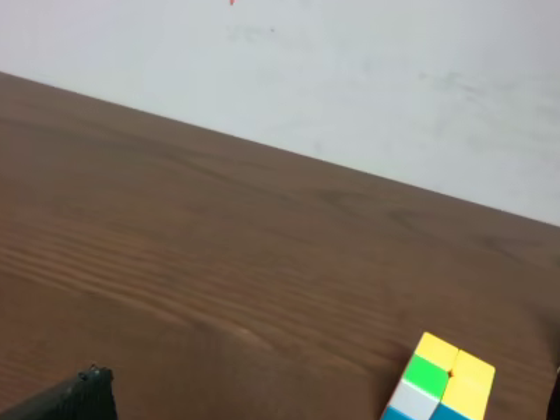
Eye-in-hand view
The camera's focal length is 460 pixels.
Looking at the image, how far left or right of the fingertips is the cube at (432, 417) (centimeters)? 6.2 cm right.
how much further forward from fingertips to the cube at (432, 417)
I need it in centimeters. Approx. 11.6 cm.
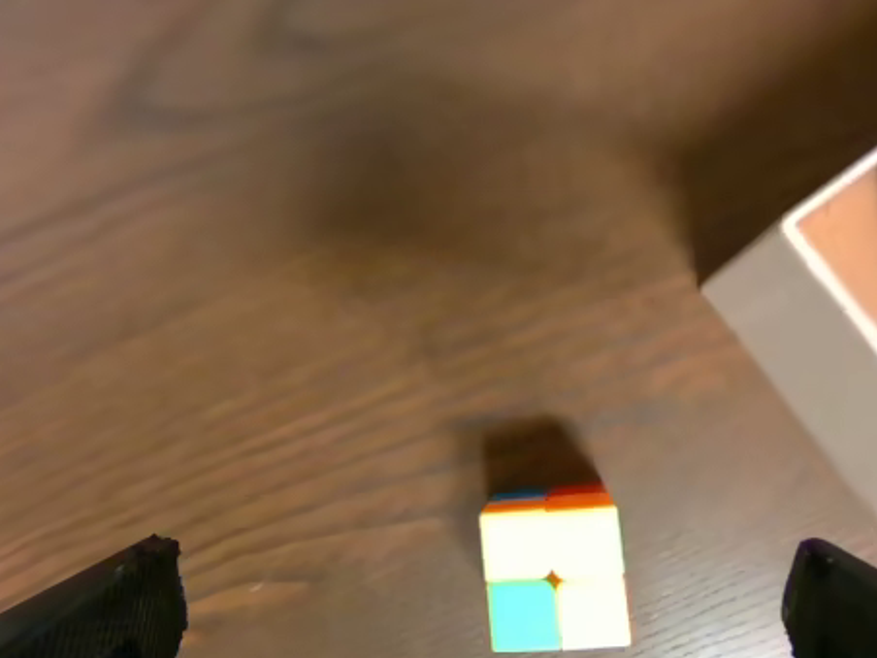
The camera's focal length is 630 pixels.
Looking at the image, how far left or right of the fingertips is the cube at (519, 600) (centimeters)? 1.7 cm right.
how much further forward from fingertips to the cube at (519, 600)
I need it in centimeters. Approx. 9.2 cm.
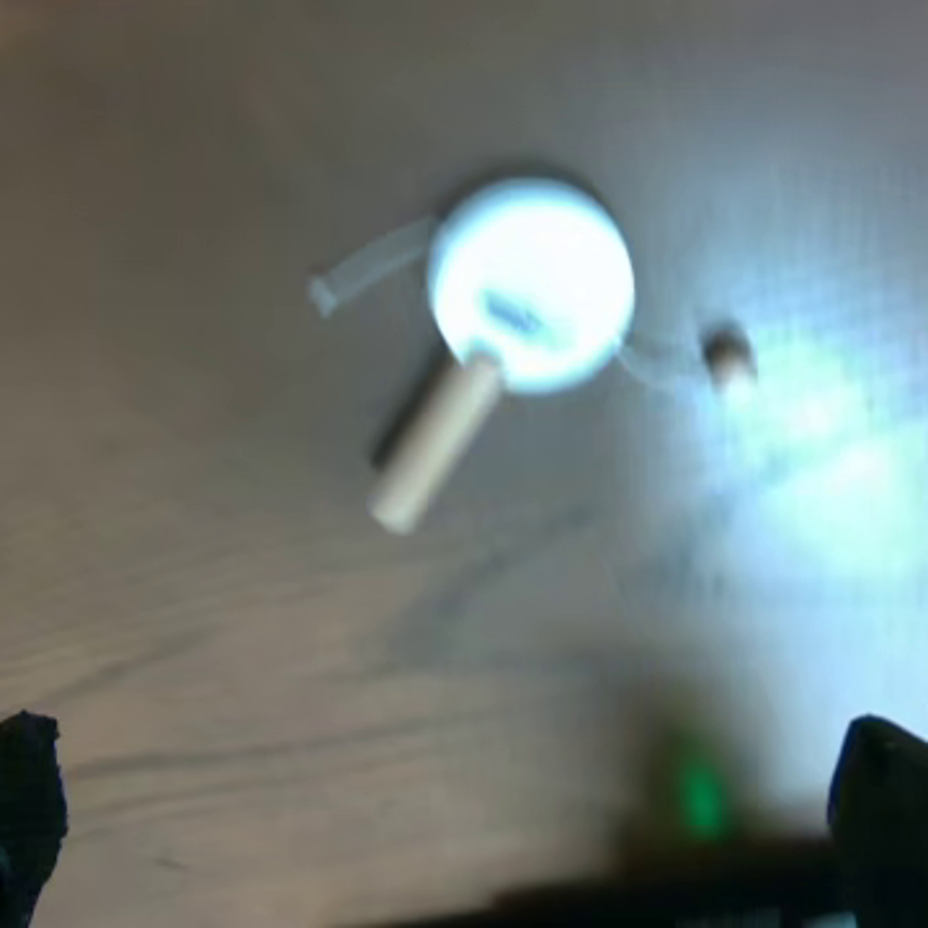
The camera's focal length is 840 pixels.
Looking at the image, how far left or right of the fingertips is the white wooden-handled disc at (527, 259) (centimeters)? 2.3 cm right.
how much further forward from fingertips to the white wooden-handled disc at (527, 259)
I need it in centimeters. Approx. 13.4 cm.
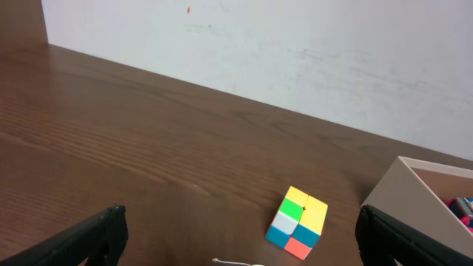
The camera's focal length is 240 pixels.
Looking at the image, how far left or right of the fingertips is the cube at (294, 231) (centimeters)? 6.2 cm right.
how much further forward from fingertips to the cube at (294, 231)
I need it in centimeters. Approx. 11.6 cm.
